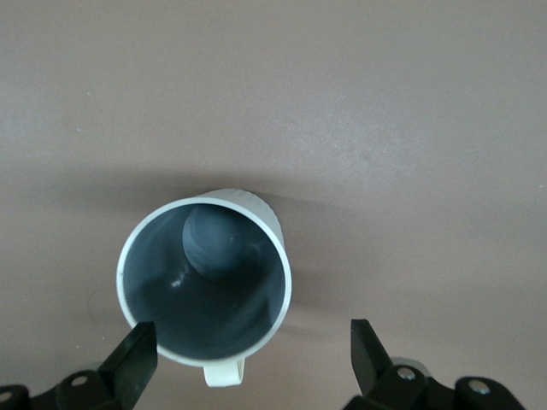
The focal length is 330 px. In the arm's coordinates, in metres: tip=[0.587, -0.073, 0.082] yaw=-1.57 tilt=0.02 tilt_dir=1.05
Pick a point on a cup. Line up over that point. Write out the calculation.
Cup: pixel (203, 269)
Going straight down, the gripper lands at: (253, 326)
Offset right in the picture ≈ -0.043 m
Offset up in the picture ≈ 0.005 m
Picture right, in the arm's axes = (cos(yaw), sin(yaw)) = (cos(-1.57), sin(-1.57)) = (0.001, -1.000)
Picture up, in the arm's axes = (-sin(yaw), cos(yaw)) = (1.000, 0.001)
Move = offset right × picture right + offset up × picture up = -0.043 × (0.001, -1.000) + 0.005 × (1.000, 0.001) = (0.005, 0.043) m
Goal = tip + move = (0.587, -0.073) + (0.005, 0.043) = (0.592, -0.030) m
Distance to move = √(0.005² + 0.043²) = 0.043 m
Lined up before moving (within 0.02 m)? 0.043 ≥ 0.02, so no
